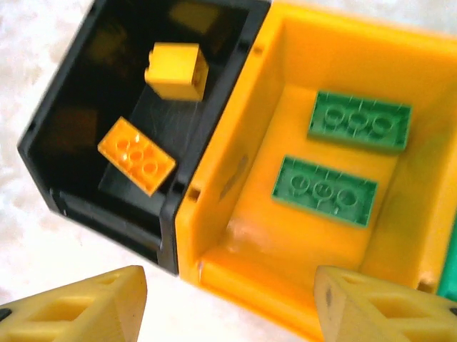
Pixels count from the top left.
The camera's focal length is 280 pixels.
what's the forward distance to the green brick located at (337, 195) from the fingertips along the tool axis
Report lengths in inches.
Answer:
~3.6 inches
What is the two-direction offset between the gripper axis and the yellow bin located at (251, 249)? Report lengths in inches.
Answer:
0.7 inches right, then 2.7 inches down
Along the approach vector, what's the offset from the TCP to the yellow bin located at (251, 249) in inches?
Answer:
~3.8 inches
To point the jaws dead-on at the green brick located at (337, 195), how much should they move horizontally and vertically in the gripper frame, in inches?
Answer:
2.8 inches right, then 0.8 inches down
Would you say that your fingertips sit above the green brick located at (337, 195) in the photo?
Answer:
no
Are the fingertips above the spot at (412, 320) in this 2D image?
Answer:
yes
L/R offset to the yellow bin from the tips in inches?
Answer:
0.7 inches right
